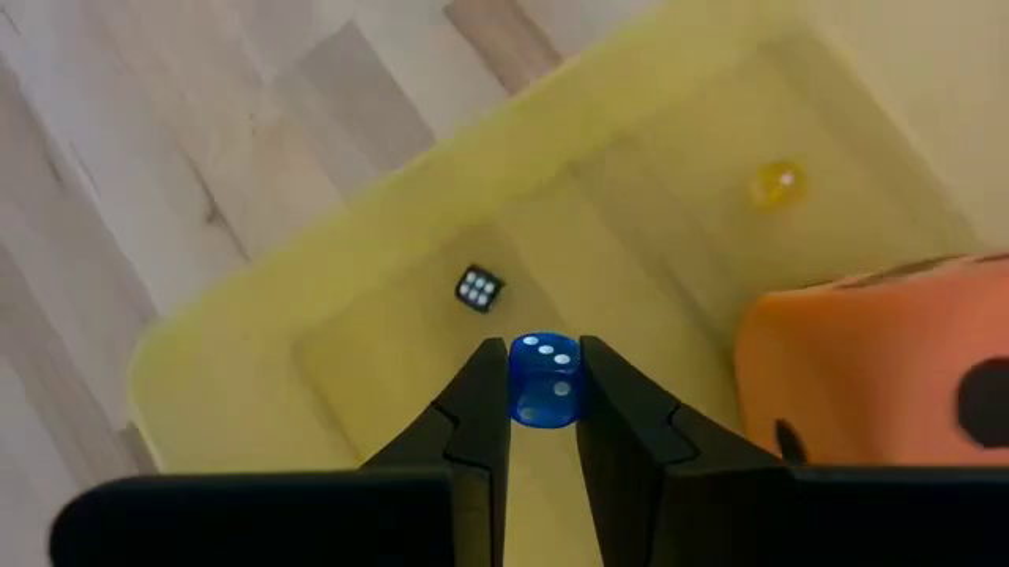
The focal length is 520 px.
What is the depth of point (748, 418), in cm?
16.8
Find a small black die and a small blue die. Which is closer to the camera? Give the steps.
Small black die: pixel (478, 289), depth ≈ 17.9 cm
Small blue die: pixel (544, 356), depth ≈ 9.7 cm
Depths: 9.7 < 17.9
Closer to the camera: small blue die
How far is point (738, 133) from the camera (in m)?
0.183
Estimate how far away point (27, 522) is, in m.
0.215
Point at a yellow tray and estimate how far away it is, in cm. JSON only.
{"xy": [584, 196], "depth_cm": 18.9}
